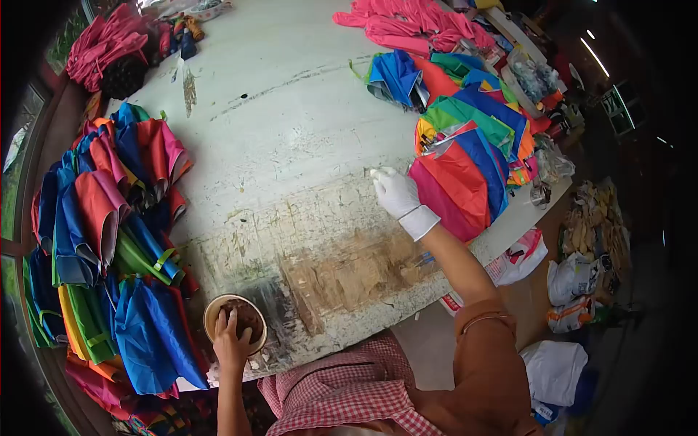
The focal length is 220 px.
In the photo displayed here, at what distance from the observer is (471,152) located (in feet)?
1.70

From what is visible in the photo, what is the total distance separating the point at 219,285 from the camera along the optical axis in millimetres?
477

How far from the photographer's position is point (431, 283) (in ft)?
1.88

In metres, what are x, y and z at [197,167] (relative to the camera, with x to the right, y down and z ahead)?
(-0.401, -0.159, 0.513)

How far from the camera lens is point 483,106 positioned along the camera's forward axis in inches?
21.48

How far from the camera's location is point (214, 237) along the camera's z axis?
49.3cm

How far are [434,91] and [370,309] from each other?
731 millimetres

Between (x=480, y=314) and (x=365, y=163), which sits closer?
(x=480, y=314)

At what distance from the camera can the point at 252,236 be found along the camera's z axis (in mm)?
514

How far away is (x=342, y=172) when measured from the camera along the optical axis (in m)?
0.58

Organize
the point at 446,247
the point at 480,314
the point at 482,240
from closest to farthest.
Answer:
the point at 480,314 < the point at 446,247 < the point at 482,240

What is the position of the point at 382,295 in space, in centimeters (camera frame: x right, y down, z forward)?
(10.3, 18.1, 54.3)

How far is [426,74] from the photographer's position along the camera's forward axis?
2.054ft

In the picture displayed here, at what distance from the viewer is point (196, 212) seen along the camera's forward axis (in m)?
0.49

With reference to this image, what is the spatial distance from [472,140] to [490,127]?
98 millimetres

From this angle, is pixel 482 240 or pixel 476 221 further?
pixel 482 240

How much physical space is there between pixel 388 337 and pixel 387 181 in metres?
0.44

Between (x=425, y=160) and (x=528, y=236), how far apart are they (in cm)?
102.7

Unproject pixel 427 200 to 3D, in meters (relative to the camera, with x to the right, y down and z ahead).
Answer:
(0.238, -0.066, 0.593)

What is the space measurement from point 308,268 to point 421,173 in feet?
1.31

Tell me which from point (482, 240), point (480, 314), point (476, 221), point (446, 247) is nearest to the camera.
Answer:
point (480, 314)

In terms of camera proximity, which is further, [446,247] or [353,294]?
[353,294]

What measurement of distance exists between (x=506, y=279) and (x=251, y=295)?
1.51 meters
